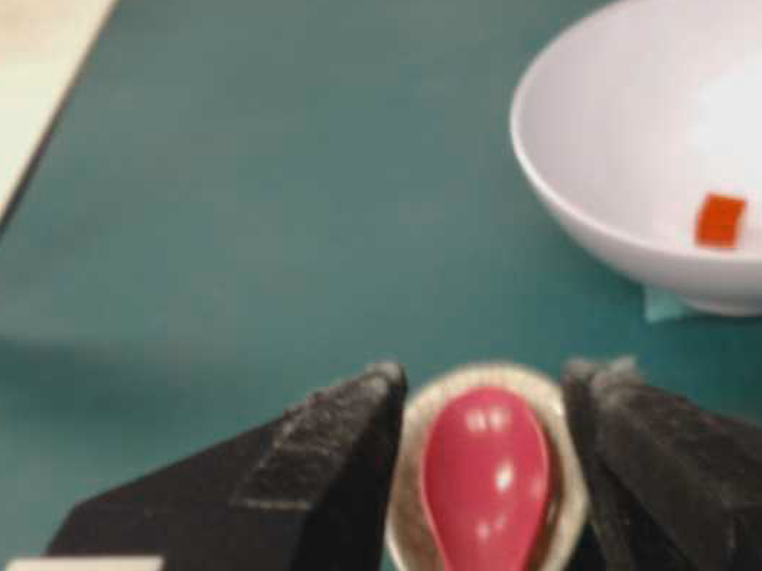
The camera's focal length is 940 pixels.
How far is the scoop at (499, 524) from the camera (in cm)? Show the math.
Real span: about 3.2 cm
Edge pixels: (432, 524), (541, 524)
Apparent span = 541 - 432 = 109 px
Distance from the camera = focal length * real span / apparent span = 940 * 3.2 / 109 = 27.6 cm
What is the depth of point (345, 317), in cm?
36.7
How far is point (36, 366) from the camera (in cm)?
38.1
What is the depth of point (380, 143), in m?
0.44
